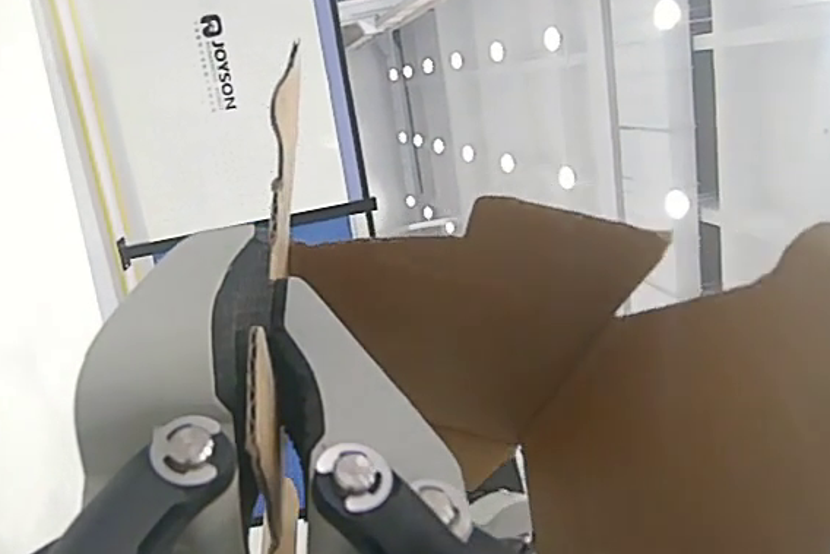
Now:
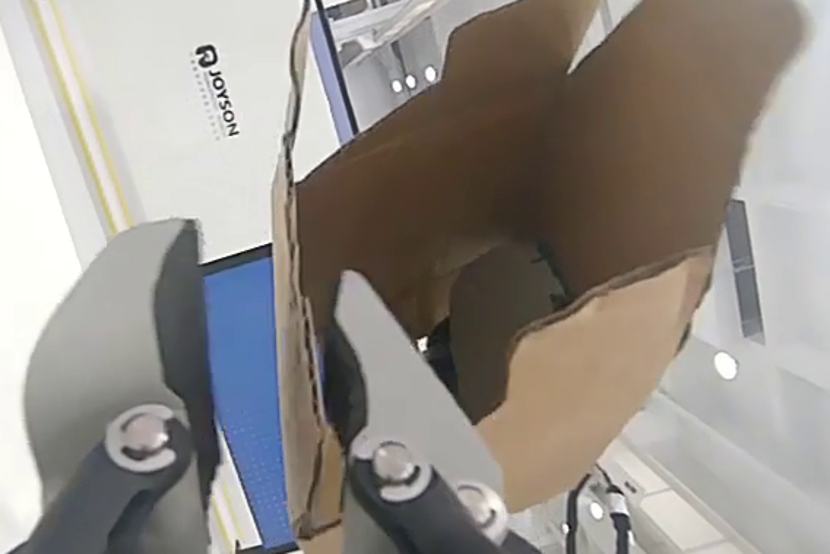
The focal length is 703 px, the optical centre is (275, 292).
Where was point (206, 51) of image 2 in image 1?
[211, 21]
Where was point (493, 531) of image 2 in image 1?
on the gripper
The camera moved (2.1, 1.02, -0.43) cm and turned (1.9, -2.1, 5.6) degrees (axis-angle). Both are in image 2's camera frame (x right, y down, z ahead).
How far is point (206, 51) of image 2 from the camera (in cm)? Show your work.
Same point in image 1: (211, 21)
Lens distortion: small
With the camera's turn undone = (211, 21) rotated by (-1.9, 2.1, -5.6) degrees = (213, 54)
Shift in x = 213 - 206 = 7 px, too small to triangulate
Estimated depth: about 297.8 cm
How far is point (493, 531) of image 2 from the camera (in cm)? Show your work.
Same point in image 1: it moves with the camera, so can't triangulate
Estimated depth: about 8.6 cm
